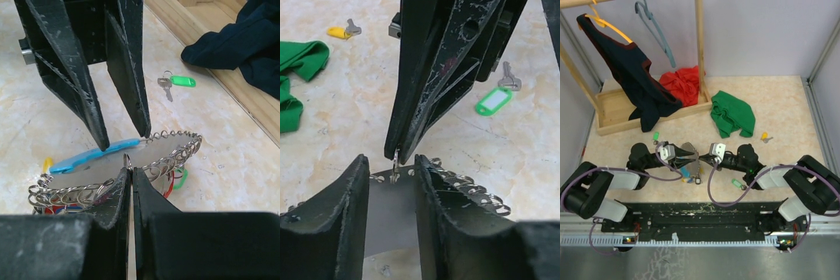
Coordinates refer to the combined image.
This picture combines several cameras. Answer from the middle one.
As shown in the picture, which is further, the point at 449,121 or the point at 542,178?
the point at 449,121

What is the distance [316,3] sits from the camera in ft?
1.758

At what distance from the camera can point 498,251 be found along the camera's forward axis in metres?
0.041

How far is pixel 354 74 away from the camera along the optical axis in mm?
397

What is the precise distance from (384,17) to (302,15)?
15.9cm

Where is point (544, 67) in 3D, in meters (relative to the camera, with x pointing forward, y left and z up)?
(0.373, -0.149, 0.088)

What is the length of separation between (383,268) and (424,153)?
11.6 centimetres

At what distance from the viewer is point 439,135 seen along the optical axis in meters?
0.323

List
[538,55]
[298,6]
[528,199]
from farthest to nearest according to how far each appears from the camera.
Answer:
[298,6]
[538,55]
[528,199]

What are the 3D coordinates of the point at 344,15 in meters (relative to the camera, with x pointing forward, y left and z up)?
(0.496, 0.130, 0.214)

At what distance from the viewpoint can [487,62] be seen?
0.193 m

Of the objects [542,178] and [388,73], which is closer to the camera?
[542,178]

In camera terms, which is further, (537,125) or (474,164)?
(537,125)

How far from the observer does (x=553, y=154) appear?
297mm

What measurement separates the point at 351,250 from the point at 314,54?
37.5 cm

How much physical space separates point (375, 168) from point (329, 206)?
0.219 meters

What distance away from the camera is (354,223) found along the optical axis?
3.62 inches

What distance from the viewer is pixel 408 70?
156mm

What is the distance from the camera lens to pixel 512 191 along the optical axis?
278mm

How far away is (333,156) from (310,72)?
0.142 metres

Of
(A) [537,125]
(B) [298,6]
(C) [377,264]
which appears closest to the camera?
(C) [377,264]

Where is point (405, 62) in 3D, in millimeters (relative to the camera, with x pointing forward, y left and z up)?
(155, 8, 41)

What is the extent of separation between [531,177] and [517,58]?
17.1 cm
